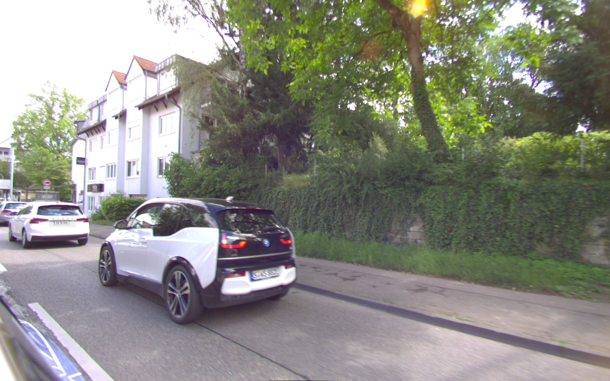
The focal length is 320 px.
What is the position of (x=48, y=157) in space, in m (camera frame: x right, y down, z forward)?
(-38.60, -4.85, 48.67)

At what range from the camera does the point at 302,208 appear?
11172 millimetres

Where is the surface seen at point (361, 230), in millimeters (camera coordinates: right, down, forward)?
(1834, 1207, 9503)

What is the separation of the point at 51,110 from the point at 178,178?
5109 cm

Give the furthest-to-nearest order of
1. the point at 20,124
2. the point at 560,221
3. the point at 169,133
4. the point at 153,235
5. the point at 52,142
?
1. the point at 52,142
2. the point at 20,124
3. the point at 169,133
4. the point at 153,235
5. the point at 560,221

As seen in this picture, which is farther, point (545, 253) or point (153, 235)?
point (153, 235)

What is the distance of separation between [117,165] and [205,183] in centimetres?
1428

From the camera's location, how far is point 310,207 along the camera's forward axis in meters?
10.9

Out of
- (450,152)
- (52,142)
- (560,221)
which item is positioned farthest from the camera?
(52,142)

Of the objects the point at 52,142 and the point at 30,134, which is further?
the point at 52,142

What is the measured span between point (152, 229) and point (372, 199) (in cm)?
997

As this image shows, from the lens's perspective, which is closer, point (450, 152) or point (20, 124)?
point (450, 152)

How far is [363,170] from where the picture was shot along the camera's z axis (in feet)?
31.5

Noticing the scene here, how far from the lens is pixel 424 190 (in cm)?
869

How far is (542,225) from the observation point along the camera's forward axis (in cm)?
690

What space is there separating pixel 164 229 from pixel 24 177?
5423 centimetres

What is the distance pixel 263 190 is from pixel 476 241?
7.54 meters

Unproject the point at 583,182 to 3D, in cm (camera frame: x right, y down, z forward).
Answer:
(591, -15, 662)

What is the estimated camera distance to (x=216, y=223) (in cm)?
1132

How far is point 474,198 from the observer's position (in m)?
7.79

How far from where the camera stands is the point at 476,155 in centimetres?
772

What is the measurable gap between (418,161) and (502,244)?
9.57 feet

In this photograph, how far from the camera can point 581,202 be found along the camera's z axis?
6564 millimetres
